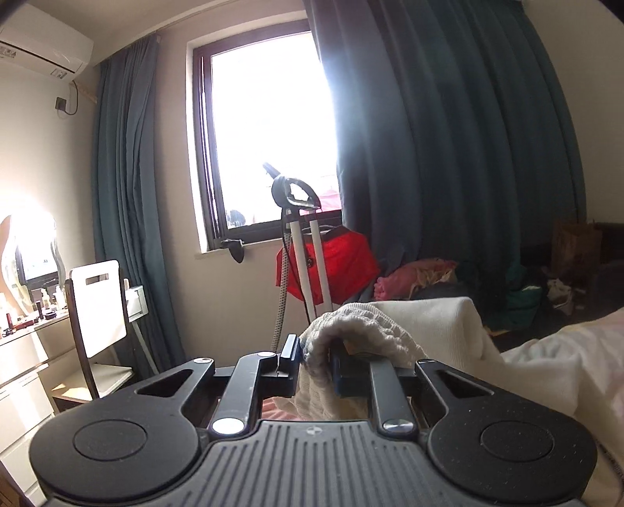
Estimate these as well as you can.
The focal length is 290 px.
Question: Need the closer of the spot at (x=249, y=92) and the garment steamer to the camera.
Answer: garment steamer

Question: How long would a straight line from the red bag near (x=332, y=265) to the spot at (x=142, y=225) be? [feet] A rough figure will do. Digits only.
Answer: 4

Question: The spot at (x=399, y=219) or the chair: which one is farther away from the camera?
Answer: spot at (x=399, y=219)

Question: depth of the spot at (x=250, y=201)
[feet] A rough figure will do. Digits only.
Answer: 6

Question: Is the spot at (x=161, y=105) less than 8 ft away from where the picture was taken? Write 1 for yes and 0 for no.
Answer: 1

